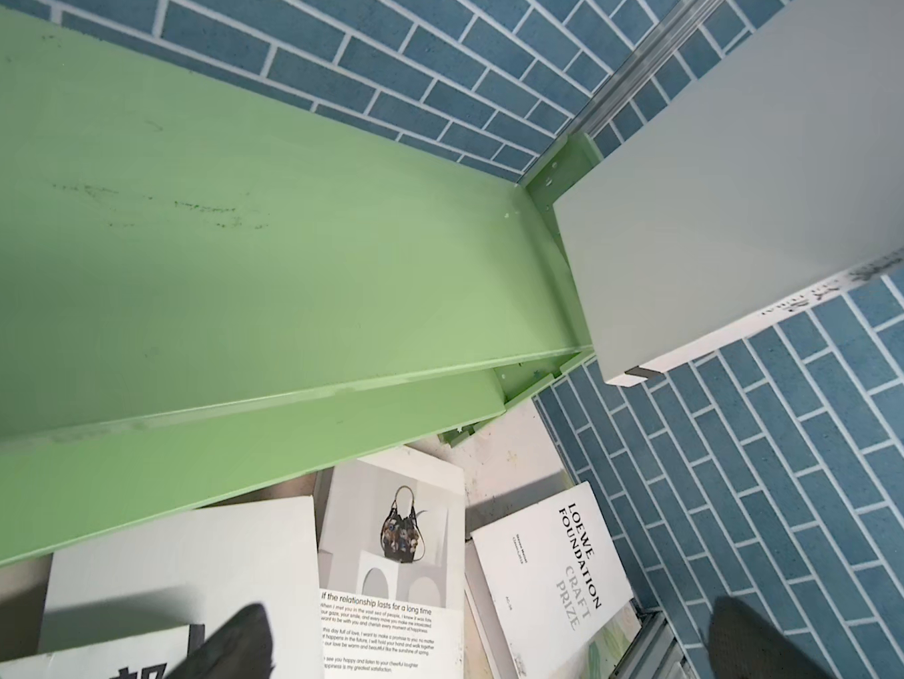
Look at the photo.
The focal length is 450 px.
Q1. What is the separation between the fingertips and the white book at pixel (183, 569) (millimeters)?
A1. 352 millimetres

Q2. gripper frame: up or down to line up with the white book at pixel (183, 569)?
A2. down

